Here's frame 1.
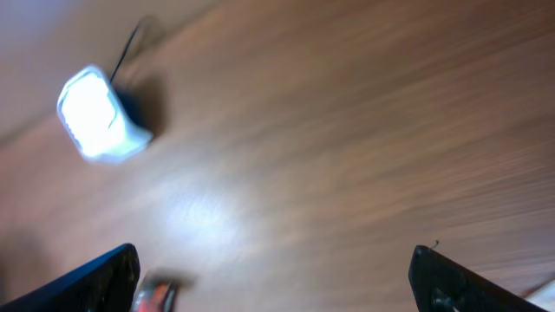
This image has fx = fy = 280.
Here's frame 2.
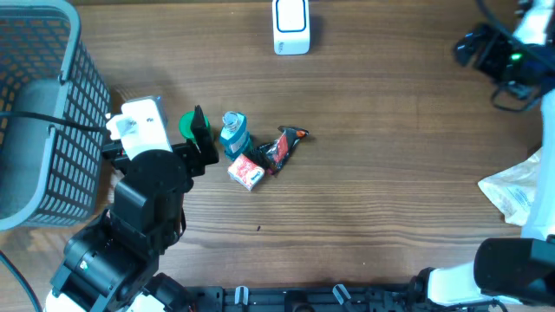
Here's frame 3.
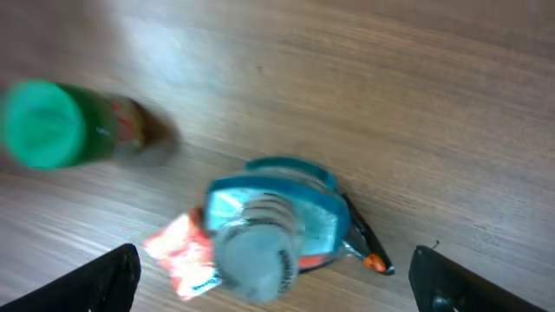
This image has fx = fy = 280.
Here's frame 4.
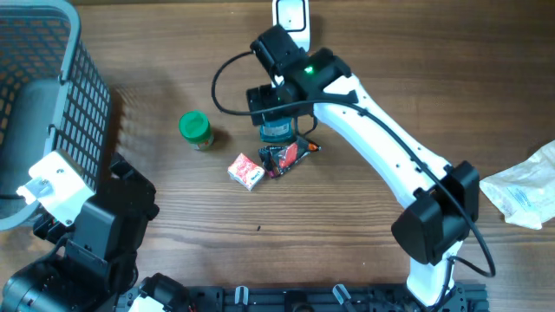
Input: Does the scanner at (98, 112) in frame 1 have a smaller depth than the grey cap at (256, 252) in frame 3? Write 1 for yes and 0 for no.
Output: 0
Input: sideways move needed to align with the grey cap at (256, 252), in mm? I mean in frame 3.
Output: 7 millimetres to the left
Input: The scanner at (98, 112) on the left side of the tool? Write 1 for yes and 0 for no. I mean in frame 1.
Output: 1
